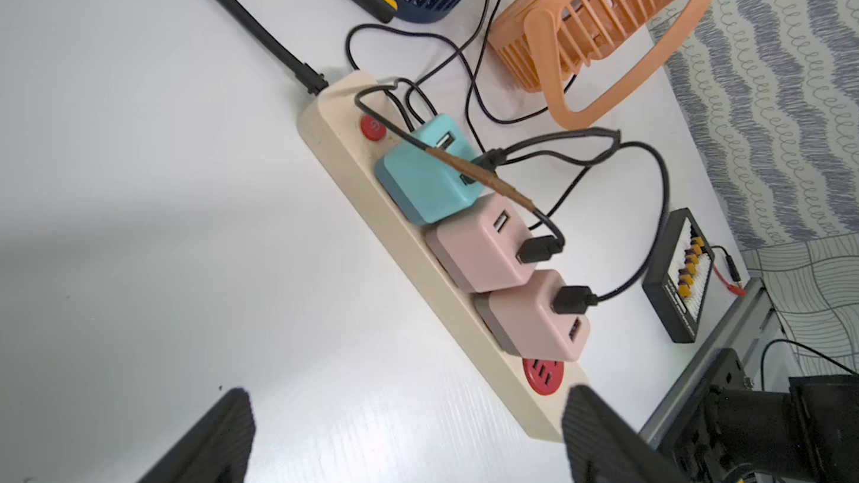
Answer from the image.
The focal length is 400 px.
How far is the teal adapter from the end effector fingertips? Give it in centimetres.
around 10.9 cm
